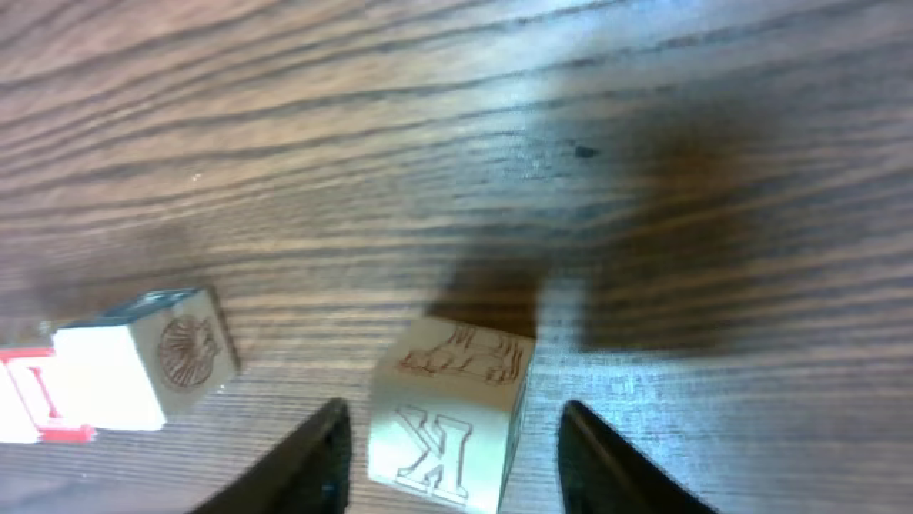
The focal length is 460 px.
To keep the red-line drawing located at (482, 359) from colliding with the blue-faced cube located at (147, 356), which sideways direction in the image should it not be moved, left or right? Left
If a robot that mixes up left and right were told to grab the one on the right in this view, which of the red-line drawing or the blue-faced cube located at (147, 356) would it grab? The blue-faced cube
